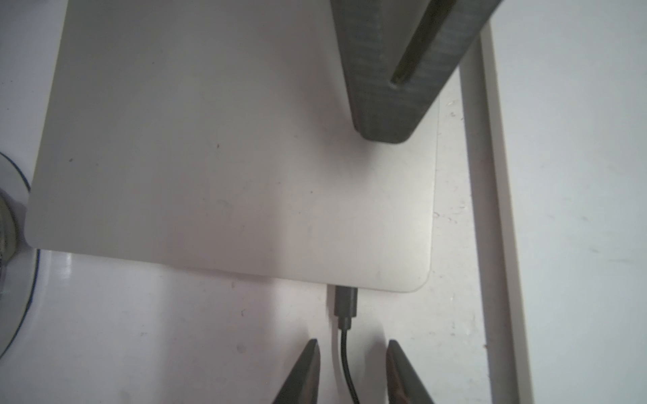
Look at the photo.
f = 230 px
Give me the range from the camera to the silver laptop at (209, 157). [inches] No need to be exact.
Around 4 in.
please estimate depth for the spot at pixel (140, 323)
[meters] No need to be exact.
Around 0.12 m.
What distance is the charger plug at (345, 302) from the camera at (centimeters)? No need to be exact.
Around 10 cm.
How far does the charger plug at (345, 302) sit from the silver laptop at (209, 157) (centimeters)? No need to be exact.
Around 9 cm.
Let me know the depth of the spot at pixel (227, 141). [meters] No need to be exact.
Around 0.11 m.
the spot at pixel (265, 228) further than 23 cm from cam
No.
